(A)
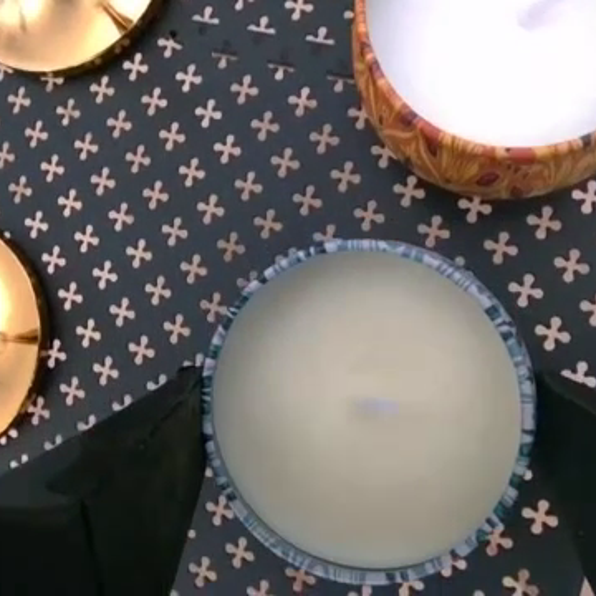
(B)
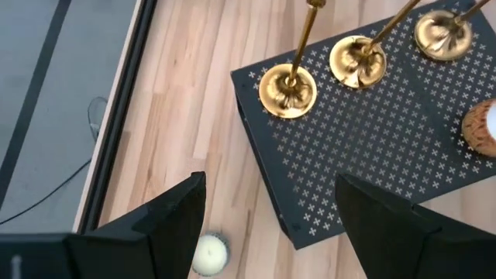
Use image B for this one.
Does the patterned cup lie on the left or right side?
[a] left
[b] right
b
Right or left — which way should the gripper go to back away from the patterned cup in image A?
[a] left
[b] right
a
